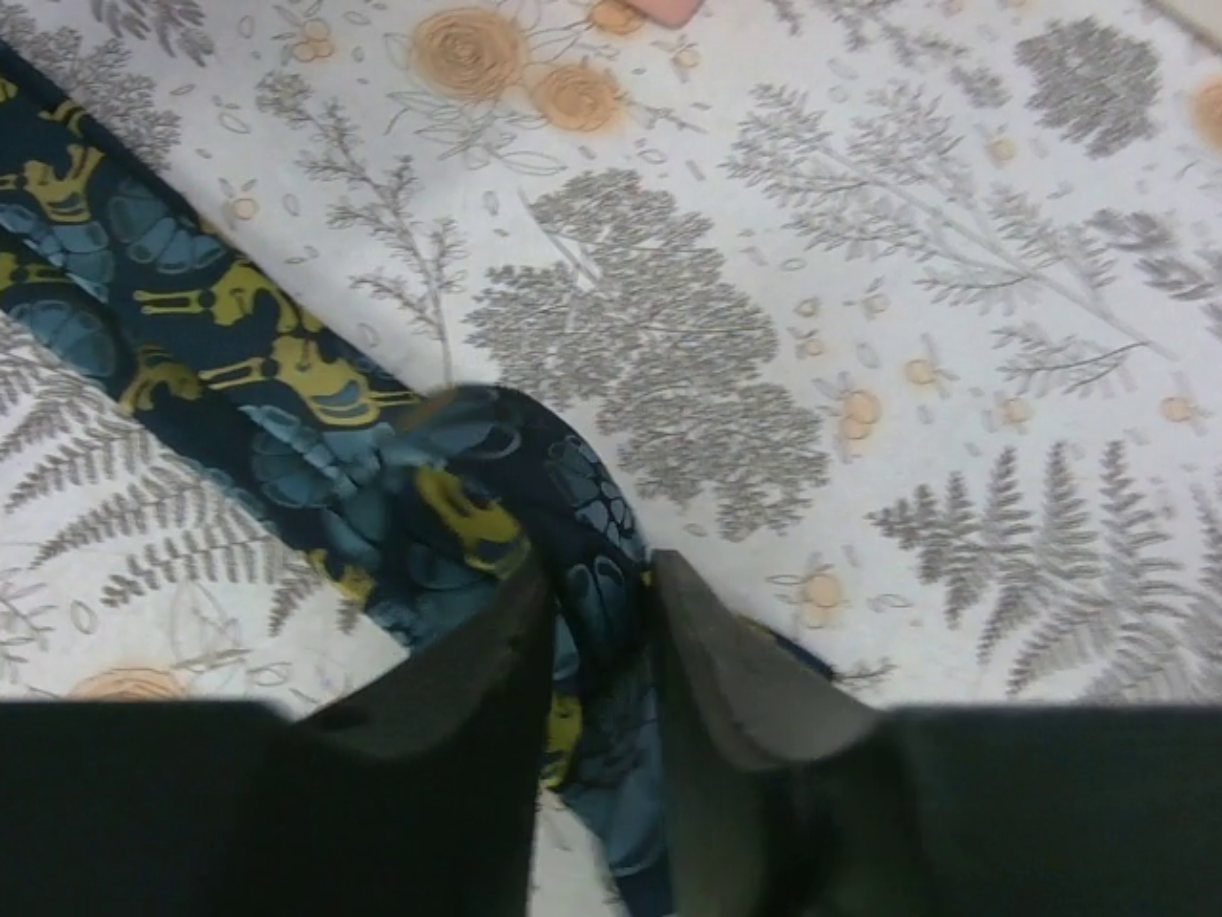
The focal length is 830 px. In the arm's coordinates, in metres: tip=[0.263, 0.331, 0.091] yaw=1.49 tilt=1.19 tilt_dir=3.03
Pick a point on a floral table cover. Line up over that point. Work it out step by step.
Floral table cover: at (942, 277)
Where the gripper would land: (580, 627)
Offset right in the image ≈ 0.119 m
Offset up in the image ≈ 0.116 m
Image right, in the arm's axes = (cos(yaw), sin(yaw)) = (cos(1.49), sin(1.49)) = (0.081, 0.997)
Image up, in the arm's axes = (-sin(yaw), cos(yaw)) = (-0.997, 0.081)
Move = offset right × image right + offset up × image up = 0.119 × (0.081, 0.997) + 0.116 × (-0.997, 0.081) = (-0.106, 0.128) m
Target = tip + move = (0.263, 0.331) + (-0.106, 0.128) = (0.157, 0.459) m
Distance to move = √((-0.106)² + 0.128²) = 0.166 m
Already lined up (within 0.02 m)? 0.166 ≥ 0.02, so no
